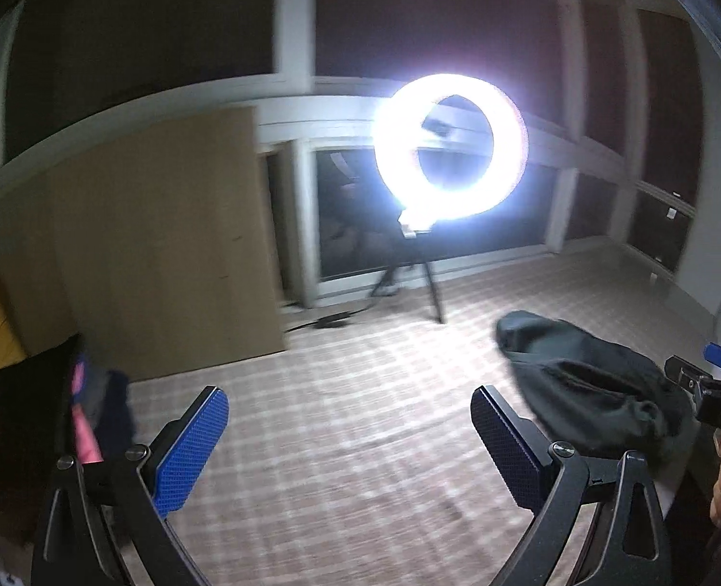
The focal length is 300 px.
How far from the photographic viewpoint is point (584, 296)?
2.182 feet

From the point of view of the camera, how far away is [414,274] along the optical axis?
71.4cm

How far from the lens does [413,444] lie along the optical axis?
35.2cm

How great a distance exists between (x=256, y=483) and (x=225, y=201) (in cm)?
38.9

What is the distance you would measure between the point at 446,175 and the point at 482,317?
11.99 inches

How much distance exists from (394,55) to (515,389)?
0.658 m

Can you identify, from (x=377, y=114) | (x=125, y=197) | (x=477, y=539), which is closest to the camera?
(x=477, y=539)

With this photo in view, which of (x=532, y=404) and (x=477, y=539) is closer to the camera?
(x=477, y=539)

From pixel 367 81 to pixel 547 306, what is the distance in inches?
25.14

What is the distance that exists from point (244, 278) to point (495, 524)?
0.491 metres

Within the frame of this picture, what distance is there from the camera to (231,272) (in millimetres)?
424

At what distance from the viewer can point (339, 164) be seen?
0.561m

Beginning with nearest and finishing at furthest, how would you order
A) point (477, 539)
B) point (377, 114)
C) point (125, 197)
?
point (477, 539) → point (125, 197) → point (377, 114)

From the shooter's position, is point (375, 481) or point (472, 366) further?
point (472, 366)

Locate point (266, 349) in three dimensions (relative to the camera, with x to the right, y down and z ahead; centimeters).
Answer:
(-16.4, 9.8, 49.2)

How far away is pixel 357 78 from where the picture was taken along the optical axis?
0.443m

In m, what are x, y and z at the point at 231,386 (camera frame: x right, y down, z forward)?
(-0.205, 0.150, 0.426)

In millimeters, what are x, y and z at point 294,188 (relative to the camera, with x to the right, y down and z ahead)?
(-120, -191, 510)

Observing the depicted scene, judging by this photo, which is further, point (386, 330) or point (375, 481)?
point (386, 330)

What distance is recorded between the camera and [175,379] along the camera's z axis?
16.76 inches

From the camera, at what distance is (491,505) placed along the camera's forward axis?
26.5 centimetres

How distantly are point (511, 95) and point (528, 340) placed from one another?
2.043 feet

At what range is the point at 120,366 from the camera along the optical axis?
386mm
